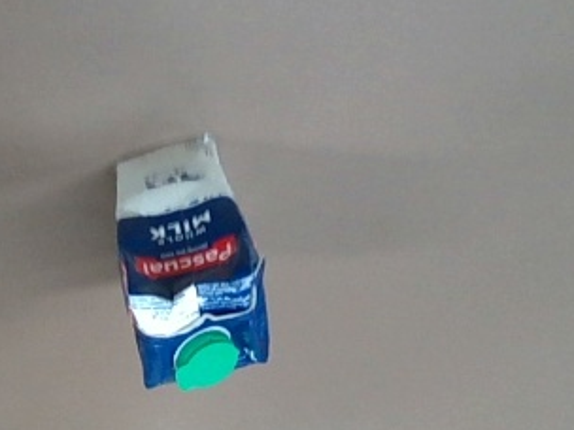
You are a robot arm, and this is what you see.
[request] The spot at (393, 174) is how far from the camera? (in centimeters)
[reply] 58.1 centimeters, roughly.
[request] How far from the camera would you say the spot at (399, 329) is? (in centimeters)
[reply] About 64.2 centimeters.
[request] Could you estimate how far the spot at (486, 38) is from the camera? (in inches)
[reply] 21.8 inches or so.
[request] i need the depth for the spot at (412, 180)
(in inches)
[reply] The camera is 23.1 inches from the spot at (412, 180).
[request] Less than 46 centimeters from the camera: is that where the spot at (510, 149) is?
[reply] no
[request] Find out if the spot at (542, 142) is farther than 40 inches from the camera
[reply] no
